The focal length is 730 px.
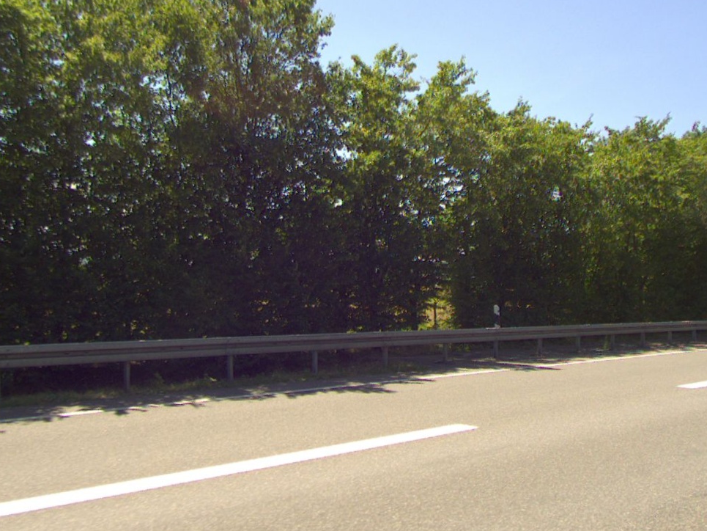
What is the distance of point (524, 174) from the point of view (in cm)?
2225

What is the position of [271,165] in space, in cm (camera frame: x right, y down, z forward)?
(-171, -199, 1505)

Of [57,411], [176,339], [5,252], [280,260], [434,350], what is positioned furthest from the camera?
[434,350]

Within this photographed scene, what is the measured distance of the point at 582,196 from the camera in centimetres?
2655

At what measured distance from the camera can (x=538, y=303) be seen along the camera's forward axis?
973 inches

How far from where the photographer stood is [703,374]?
14382mm

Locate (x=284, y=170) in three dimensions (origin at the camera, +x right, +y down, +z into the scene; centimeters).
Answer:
(-142, -187, 1493)

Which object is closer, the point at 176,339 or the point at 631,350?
the point at 176,339

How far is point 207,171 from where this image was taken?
17.1 m

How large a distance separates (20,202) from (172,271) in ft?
9.90

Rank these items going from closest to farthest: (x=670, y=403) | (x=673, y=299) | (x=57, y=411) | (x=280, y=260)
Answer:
(x=57, y=411) < (x=670, y=403) < (x=280, y=260) < (x=673, y=299)

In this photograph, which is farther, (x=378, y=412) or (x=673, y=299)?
(x=673, y=299)

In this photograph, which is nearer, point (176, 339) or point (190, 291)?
point (176, 339)

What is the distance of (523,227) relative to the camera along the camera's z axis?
2305 cm

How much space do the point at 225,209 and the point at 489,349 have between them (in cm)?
798

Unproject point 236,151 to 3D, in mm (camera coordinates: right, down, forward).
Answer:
(-2705, -2507, 16648)

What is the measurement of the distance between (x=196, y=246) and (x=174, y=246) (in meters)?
0.73

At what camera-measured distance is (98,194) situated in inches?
538

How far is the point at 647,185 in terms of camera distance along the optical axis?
2636 cm

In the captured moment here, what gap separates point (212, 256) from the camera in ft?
48.2

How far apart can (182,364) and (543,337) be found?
13333mm

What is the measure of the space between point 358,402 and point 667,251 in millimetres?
25063

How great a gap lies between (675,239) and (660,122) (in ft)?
15.4
